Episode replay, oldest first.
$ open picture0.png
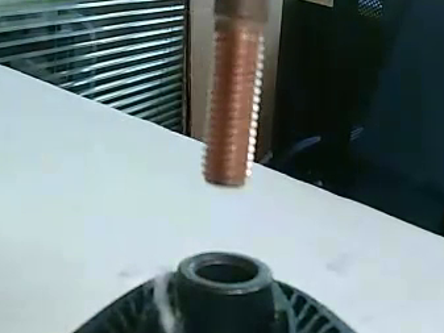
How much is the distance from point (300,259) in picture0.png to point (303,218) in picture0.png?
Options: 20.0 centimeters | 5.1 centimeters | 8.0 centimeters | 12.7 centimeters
5.1 centimeters
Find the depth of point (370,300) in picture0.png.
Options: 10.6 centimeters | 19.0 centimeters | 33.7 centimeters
33.7 centimeters
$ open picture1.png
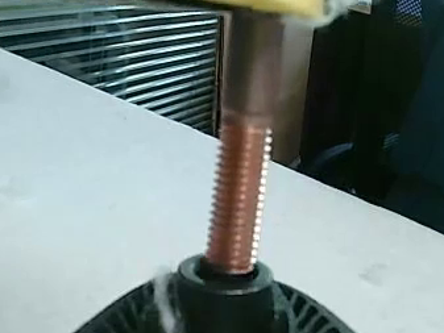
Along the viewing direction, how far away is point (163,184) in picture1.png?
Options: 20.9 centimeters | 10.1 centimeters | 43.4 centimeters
43.4 centimeters
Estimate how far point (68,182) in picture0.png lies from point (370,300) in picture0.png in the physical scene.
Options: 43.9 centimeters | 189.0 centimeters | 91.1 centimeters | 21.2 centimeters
21.2 centimeters
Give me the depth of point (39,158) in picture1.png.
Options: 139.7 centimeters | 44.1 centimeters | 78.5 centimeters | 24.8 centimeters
44.1 centimeters
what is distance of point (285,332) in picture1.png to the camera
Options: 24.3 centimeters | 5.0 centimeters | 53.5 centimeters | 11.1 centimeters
11.1 centimeters
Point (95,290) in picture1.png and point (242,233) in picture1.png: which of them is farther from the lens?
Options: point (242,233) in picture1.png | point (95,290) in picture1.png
point (95,290) in picture1.png
